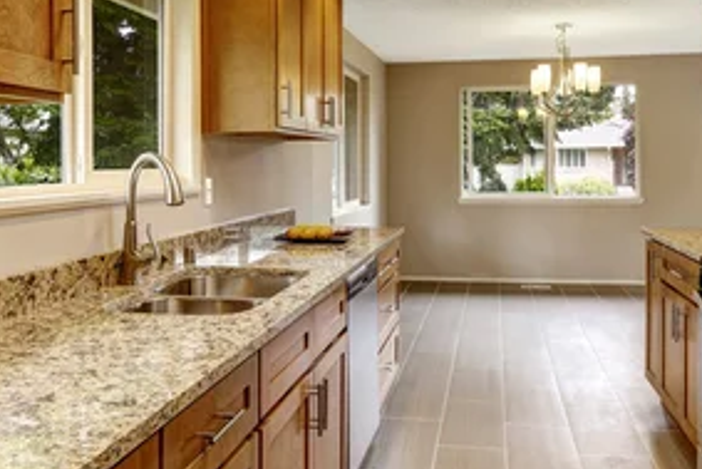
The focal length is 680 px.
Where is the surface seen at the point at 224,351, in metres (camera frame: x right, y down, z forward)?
(-0.26, 0.24, 1.45)

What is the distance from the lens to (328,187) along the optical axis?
17.3ft

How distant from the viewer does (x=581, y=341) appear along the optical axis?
5213 mm

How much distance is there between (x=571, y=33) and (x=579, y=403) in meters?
3.47

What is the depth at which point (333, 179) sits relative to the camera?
551 centimetres

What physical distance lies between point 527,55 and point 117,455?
6768mm

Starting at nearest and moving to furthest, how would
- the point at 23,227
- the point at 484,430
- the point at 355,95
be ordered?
the point at 23,227
the point at 484,430
the point at 355,95

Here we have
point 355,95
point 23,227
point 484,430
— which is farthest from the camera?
point 355,95

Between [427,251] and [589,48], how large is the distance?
2751 millimetres

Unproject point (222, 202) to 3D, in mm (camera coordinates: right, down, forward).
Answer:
(-576, -154, 3060)

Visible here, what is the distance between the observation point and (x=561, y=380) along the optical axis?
430 cm

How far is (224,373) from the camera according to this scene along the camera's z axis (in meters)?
1.42

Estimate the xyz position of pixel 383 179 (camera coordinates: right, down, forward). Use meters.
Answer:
(0.37, -0.63, 7.55)

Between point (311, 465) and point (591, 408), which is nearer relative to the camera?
point (311, 465)

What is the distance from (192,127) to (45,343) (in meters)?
1.40

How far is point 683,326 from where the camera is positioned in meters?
3.08

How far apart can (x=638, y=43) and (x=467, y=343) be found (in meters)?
3.47

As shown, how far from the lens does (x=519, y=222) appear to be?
292 inches

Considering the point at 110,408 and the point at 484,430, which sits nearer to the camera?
the point at 110,408

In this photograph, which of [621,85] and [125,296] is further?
[621,85]

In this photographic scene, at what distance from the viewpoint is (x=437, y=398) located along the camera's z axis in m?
3.98

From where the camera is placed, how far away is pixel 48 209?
191 centimetres

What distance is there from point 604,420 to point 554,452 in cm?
54
